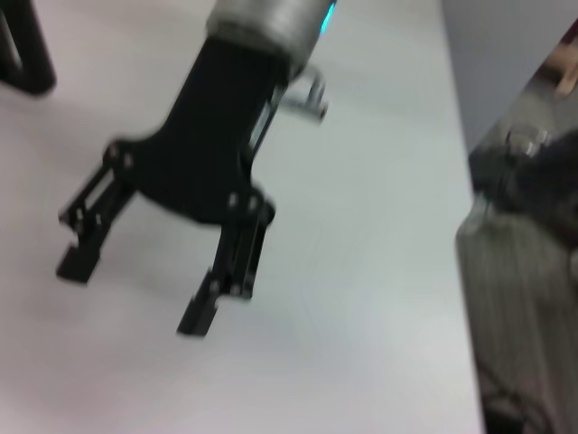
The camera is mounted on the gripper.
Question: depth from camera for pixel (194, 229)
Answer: It's roughly 398 mm from the lens.

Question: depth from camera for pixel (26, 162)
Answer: It's roughly 390 mm from the lens.

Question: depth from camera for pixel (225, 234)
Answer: It's roughly 256 mm from the lens.

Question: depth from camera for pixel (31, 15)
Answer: It's roughly 354 mm from the lens.

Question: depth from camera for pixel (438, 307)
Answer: It's roughly 419 mm from the lens.

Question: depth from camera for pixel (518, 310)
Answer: It's roughly 1473 mm from the lens.

